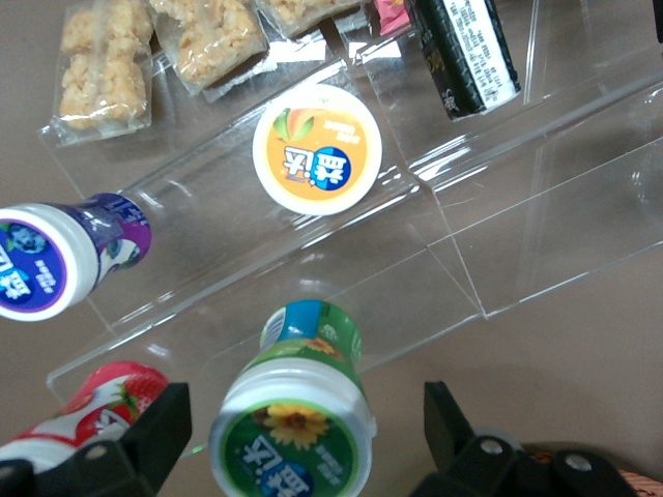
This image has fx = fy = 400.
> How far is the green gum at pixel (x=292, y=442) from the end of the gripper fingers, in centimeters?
2.9 cm
